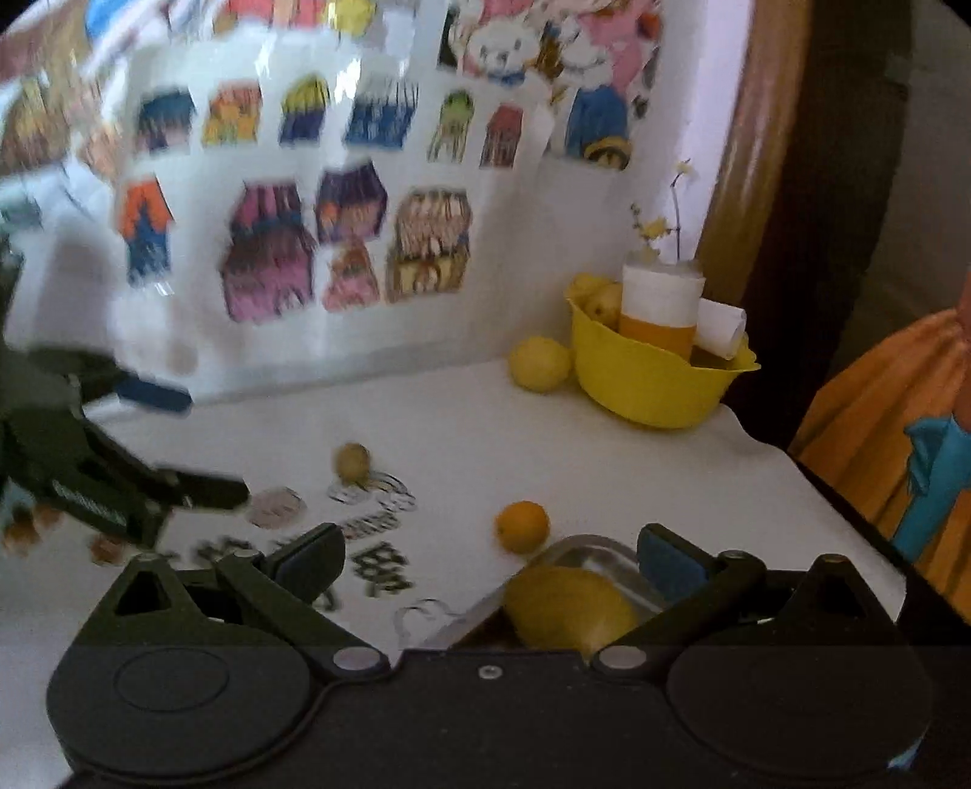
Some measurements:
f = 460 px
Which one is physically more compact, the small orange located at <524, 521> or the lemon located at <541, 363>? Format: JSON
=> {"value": "small orange"}
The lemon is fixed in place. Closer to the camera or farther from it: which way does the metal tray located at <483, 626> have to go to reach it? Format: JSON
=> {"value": "farther"}
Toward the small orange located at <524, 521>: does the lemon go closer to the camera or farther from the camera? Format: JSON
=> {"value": "closer"}
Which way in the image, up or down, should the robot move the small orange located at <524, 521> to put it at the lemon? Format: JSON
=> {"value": "up"}
